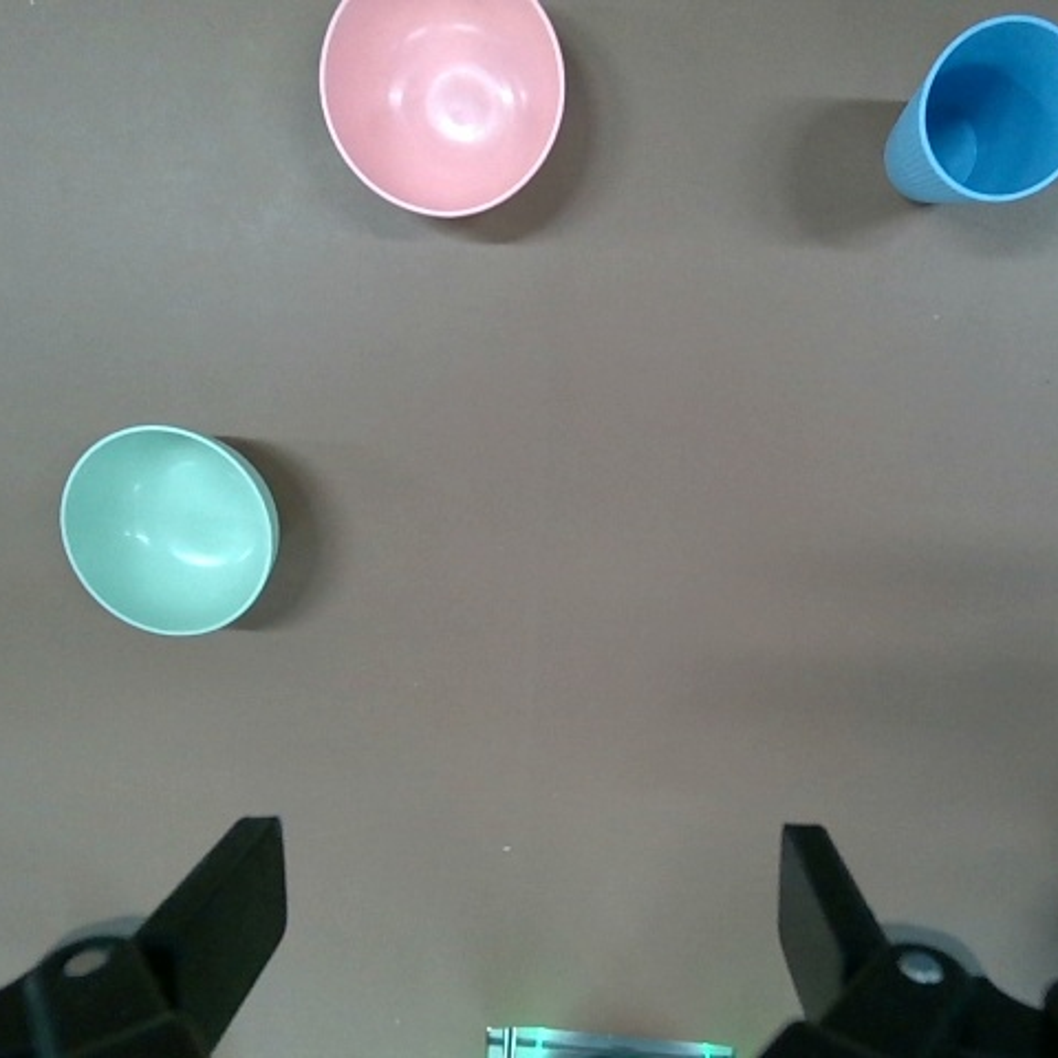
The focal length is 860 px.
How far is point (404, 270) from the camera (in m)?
0.54
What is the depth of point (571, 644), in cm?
59.1
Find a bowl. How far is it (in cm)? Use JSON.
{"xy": [441, 89], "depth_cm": 50.2}
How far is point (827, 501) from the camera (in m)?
0.56
